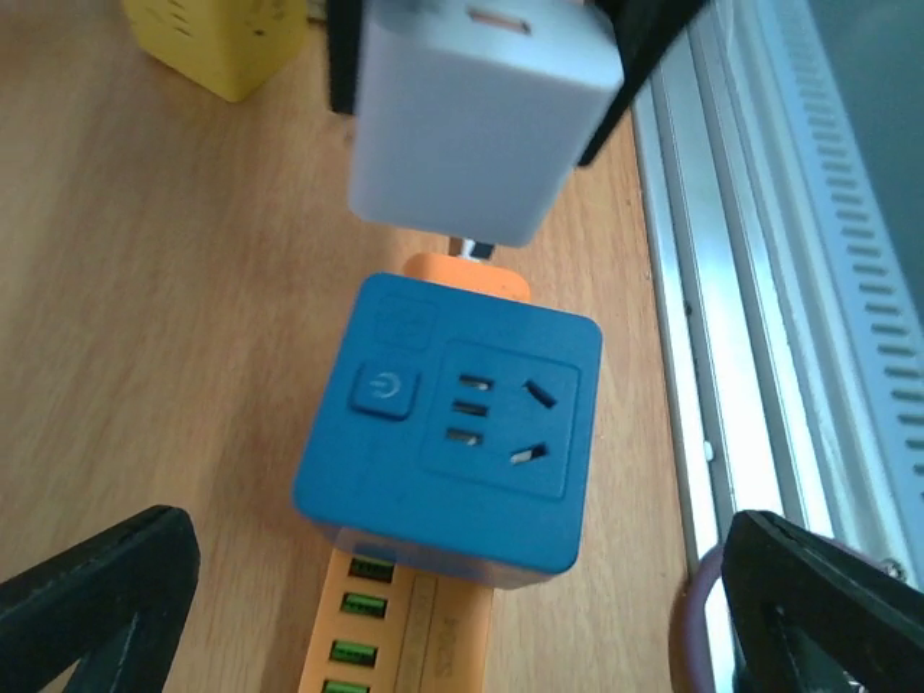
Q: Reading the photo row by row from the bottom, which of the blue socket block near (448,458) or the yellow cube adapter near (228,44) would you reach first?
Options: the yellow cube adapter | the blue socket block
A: the blue socket block
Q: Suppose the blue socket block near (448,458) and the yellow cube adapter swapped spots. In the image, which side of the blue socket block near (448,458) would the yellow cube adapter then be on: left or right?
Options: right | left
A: right
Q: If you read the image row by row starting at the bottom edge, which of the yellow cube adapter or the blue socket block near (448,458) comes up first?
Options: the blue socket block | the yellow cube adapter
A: the blue socket block
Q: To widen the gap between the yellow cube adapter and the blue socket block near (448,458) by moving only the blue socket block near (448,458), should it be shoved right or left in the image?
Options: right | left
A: right
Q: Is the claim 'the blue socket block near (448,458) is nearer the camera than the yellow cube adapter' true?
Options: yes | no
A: yes
